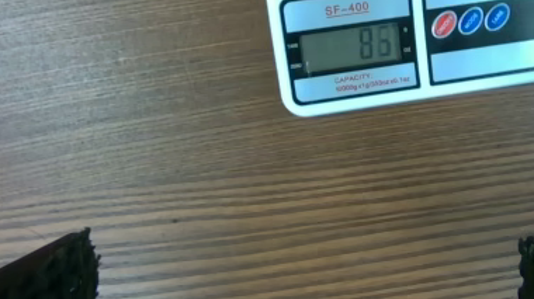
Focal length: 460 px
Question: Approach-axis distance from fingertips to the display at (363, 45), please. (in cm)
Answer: About 16 centimetres, forward only.

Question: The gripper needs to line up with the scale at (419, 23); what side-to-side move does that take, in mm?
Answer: It's 53 millimetres to the right.

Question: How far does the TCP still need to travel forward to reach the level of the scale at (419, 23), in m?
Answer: Close to 0.16 metres.

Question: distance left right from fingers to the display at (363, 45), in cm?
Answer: 2 centimetres to the right, more or less.

